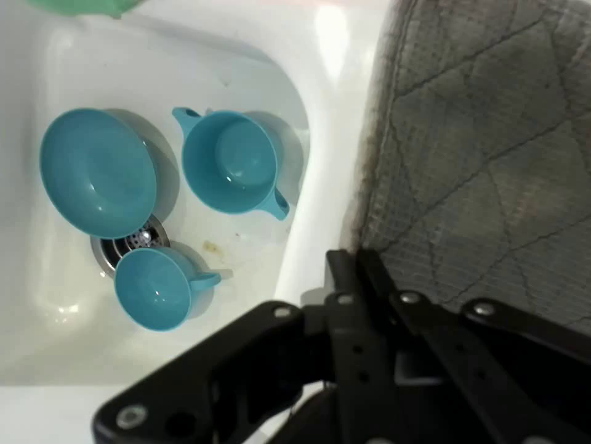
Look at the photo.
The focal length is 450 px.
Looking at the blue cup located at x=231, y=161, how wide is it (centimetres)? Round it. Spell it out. Nine centimetres
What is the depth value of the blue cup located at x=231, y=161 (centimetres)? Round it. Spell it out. Forty-six centimetres
